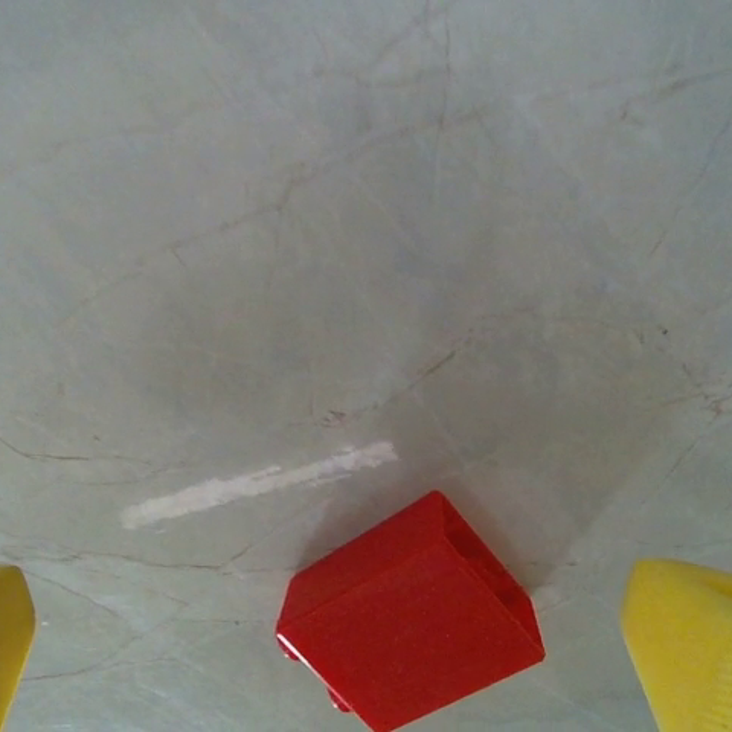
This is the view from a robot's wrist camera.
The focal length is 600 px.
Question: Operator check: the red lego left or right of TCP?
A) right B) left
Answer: A

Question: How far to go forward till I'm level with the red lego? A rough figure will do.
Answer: 0.01m

